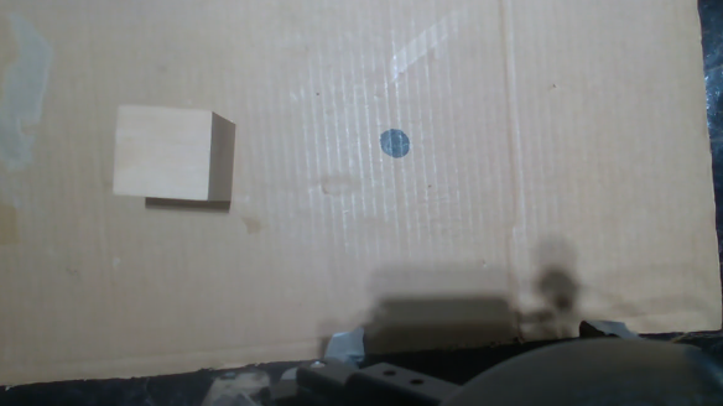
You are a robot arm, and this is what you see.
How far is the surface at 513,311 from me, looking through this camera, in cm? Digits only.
41.3
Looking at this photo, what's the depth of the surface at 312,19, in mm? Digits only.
417
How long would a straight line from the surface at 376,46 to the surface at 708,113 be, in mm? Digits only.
248
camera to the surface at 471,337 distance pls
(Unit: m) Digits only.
0.415
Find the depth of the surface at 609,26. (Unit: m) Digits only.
0.409
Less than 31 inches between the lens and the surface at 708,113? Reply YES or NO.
YES
